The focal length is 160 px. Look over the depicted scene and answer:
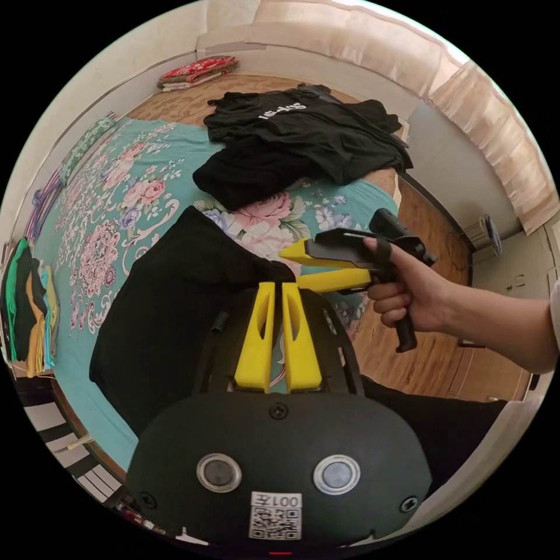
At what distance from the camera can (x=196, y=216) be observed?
10.03 inches

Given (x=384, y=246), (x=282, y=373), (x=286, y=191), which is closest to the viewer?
(x=384, y=246)

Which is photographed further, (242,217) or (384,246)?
(242,217)

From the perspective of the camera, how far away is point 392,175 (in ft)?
1.09

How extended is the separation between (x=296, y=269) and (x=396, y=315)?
155 millimetres

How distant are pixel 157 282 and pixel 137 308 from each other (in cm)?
6.3

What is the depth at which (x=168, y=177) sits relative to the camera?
0.954 ft

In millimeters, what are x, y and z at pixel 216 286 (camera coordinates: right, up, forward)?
(-101, -2, 236)

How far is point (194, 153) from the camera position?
314 mm

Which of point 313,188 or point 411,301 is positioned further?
point 313,188

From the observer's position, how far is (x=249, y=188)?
0.841 feet

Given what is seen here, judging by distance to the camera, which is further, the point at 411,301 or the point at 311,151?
the point at 311,151

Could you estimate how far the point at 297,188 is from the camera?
299mm

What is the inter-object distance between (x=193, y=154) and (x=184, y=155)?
3.0 cm

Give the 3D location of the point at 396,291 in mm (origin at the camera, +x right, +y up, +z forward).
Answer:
(130, -7, 161)

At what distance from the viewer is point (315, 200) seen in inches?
11.56

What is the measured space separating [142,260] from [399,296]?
1.338 feet

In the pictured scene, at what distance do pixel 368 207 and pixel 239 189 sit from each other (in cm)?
25.9

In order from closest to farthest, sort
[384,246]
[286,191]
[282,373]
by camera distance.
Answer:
[384,246] → [282,373] → [286,191]

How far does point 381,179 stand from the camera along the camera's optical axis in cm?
32.0

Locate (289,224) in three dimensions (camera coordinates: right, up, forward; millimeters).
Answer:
(10, 106, 277)

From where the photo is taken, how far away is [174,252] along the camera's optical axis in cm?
24.3

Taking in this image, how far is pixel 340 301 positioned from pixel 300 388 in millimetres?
207
